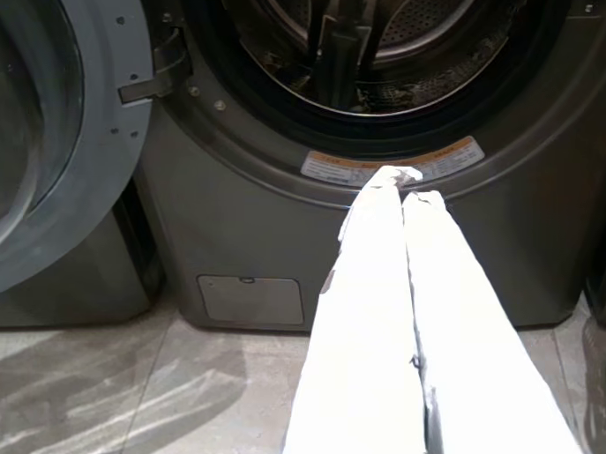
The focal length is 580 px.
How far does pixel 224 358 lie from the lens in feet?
3.143

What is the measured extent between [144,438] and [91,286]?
0.258 metres

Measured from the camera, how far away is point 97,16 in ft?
1.877

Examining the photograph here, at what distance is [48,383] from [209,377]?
0.856ft

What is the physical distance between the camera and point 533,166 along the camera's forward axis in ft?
2.355

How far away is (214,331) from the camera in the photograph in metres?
0.999

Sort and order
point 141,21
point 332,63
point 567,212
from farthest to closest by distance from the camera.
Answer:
point 332,63, point 567,212, point 141,21

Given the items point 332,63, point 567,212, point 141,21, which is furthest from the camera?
point 332,63

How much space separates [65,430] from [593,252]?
837 mm

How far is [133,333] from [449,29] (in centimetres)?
81.9

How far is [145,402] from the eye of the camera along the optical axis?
0.910 metres

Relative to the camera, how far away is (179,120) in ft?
2.358

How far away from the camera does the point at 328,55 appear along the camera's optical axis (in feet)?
3.834

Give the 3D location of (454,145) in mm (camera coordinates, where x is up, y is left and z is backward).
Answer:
(108, -198, -742)

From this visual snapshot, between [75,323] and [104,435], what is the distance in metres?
0.219

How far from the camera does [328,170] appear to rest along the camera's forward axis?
0.776 m

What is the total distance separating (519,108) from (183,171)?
43.4 cm

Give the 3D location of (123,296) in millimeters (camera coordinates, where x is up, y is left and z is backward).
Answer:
(-115, 296, -980)

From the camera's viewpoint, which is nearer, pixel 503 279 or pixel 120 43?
pixel 120 43

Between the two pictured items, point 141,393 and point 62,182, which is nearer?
point 62,182

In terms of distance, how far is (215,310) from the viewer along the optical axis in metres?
0.945

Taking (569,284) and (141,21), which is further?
(569,284)

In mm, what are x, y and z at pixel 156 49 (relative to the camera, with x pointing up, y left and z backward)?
(192, 157, -635)
